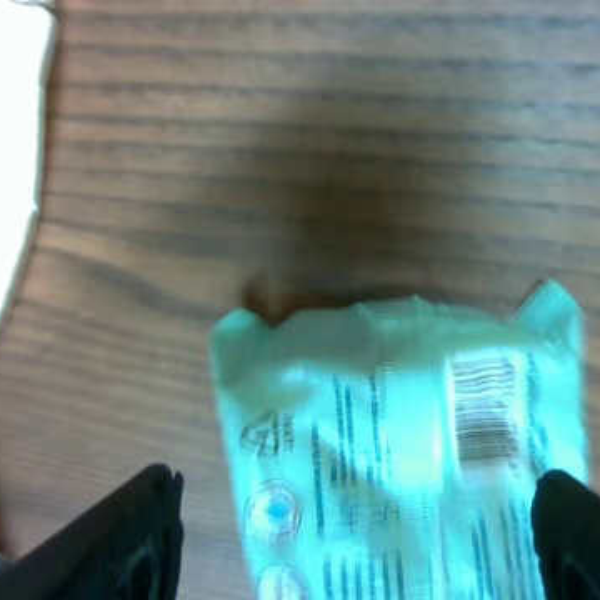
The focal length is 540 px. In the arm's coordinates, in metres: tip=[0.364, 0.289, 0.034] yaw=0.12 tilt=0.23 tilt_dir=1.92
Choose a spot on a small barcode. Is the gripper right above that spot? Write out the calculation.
Small barcode: pixel (484, 385)
Spot straight below the gripper: (374, 445)
Error right in the image ≈ 0.024 m
Error up in the image ≈ 0.011 m
Image right, in the arm's axes = (cos(yaw), sin(yaw)) = (cos(0.12), sin(0.12)) = (0.993, 0.120)
Image up, in the arm's axes = (-sin(yaw), cos(yaw)) = (-0.120, 0.993)
Move = error right × image right + error up × image up = 0.024 × (0.993, 0.120) + 0.011 × (-0.120, 0.993) = (0.023, 0.014) m
Target = tip + move = (0.364, 0.289) + (0.023, 0.014) = (0.387, 0.303) m
Length of the move = √(0.023² + 0.014²) = 0.027 m
Lined up (within 0.02 m)? 0.027 ≥ 0.02, so no
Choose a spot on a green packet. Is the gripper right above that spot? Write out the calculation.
Green packet: pixel (402, 415)
Spot straight below the gripper: (374, 445)
Error right in the image ≈ 0.006 m
Error up in the image ≈ 0.006 m
Image right, in the arm's axes = (cos(yaw), sin(yaw)) = (cos(0.12), sin(0.12)) = (0.993, 0.120)
Image up, in the arm's axes = (-sin(yaw), cos(yaw)) = (-0.120, 0.993)
Move = error right × image right + error up × image up = 0.006 × (0.993, 0.120) + 0.006 × (-0.120, 0.993) = (0.005, 0.007) m
Target = tip + move = (0.364, 0.289) + (0.005, 0.007) = (0.369, 0.296) m
Length of the move = √(0.005² + 0.007²) = 0.009 m
Lined up (within 0.02 m)? 0.009 < 0.02, so yes
